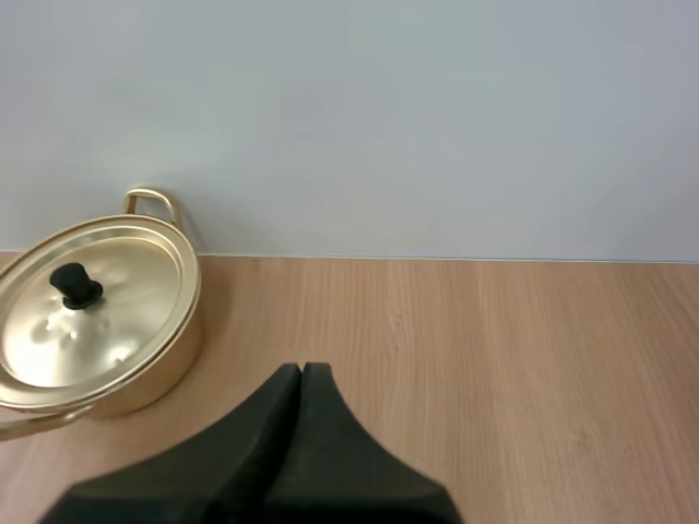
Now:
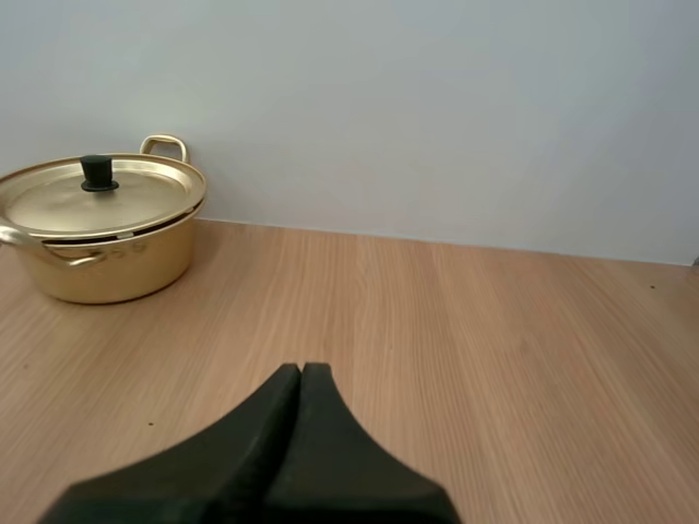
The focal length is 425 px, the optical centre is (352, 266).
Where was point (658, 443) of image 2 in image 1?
out of view
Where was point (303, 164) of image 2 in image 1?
[311, 198]
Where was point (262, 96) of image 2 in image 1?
[244, 134]
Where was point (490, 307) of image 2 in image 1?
[545, 375]
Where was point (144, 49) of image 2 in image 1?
[86, 100]
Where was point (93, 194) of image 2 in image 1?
[76, 315]
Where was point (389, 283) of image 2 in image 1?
[423, 344]
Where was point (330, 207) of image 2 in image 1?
[352, 235]
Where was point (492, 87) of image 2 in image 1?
[559, 90]
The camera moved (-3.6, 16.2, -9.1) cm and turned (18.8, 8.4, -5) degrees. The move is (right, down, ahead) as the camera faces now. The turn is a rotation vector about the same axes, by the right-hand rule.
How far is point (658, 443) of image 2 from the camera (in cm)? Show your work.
Same point in image 1: out of view, so can't triangulate
Depth by eye ≈ 27.9 cm
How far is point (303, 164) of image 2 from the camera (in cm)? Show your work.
Same point in image 1: (311, 198)
Lens distortion: small
Corrected for the turn = (311, 198) rotated by (-18.8, -8.4, 5) degrees = (246, 333)
Parallax in y = 333 - 164 = 169 px
Pixels from centre = 333 - 266 = 67 px
Depth = (focal length · move down - pixels from centre · move ahead) / parallax = (425 · 16.2 - 67 · (-9.1)) / 169 = (6885 - (-609.7)) / 169 = 7494.7 / 169 = 44.3 cm
